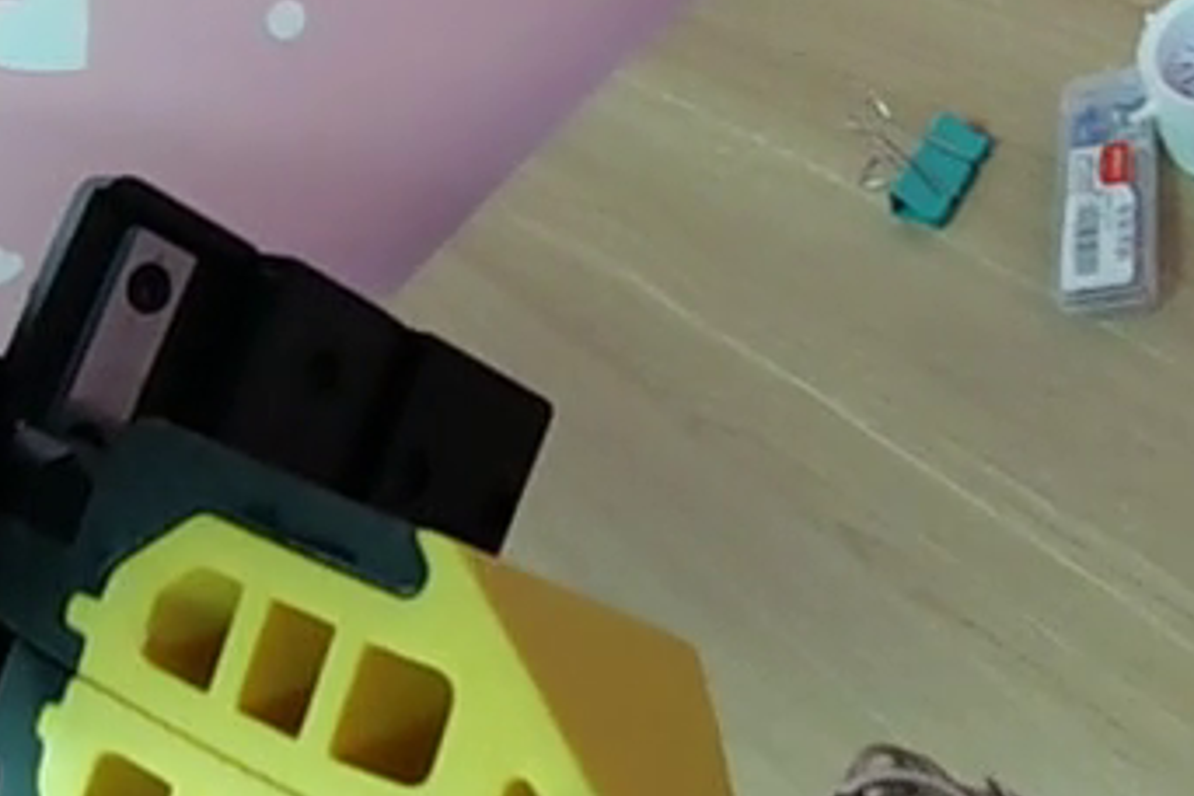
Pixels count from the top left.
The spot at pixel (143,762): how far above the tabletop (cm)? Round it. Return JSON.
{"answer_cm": 37}

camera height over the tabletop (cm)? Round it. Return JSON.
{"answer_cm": 44}

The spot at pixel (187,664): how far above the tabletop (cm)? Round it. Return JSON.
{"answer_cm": 37}

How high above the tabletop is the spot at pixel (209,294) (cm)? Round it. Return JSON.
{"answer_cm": 37}

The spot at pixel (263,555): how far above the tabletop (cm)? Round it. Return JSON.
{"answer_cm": 37}

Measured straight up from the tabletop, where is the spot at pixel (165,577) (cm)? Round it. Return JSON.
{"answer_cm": 37}

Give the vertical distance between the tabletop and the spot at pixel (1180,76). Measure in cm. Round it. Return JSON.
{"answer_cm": 3}

